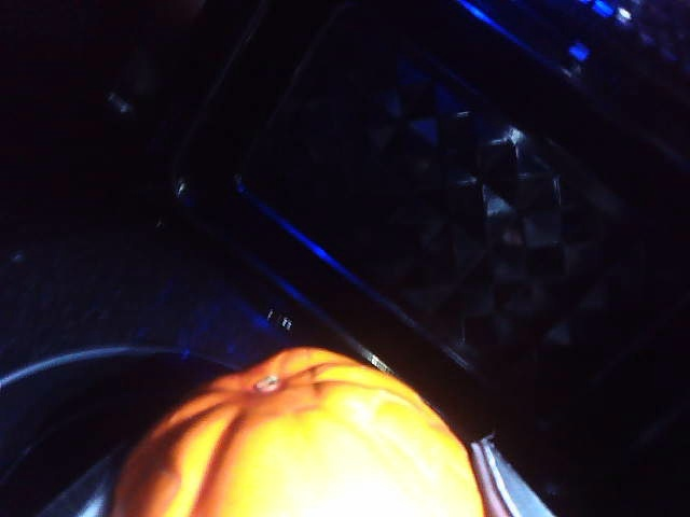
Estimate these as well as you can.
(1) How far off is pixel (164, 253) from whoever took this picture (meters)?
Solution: Close to 0.24 meters.
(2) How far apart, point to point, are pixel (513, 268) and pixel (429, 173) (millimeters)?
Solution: Roughly 67 millimeters in a straight line.
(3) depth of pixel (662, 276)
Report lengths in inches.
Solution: I'd estimate 9 inches.
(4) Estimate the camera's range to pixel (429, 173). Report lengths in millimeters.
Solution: Around 262 millimeters.
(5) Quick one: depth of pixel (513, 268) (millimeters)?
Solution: Looks like 260 millimeters.
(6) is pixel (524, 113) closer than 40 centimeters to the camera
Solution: Yes.
